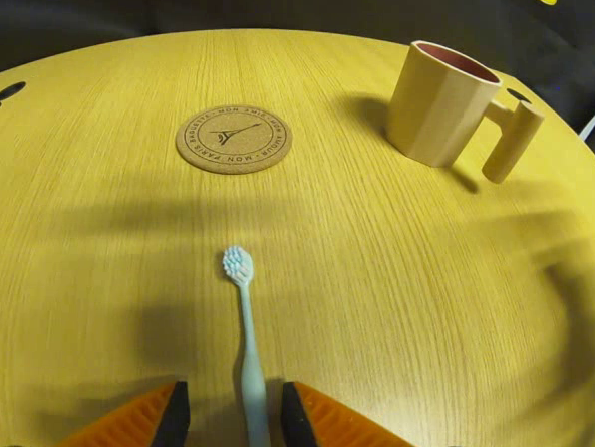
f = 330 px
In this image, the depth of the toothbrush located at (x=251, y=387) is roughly 13.5 cm.
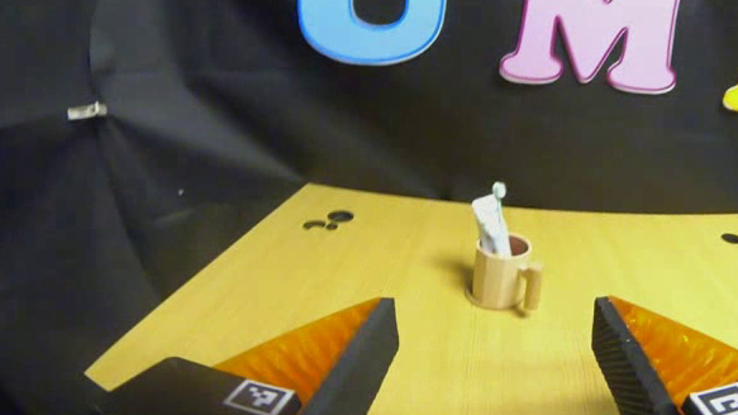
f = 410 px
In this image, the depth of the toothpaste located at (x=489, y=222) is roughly 50.1 cm.
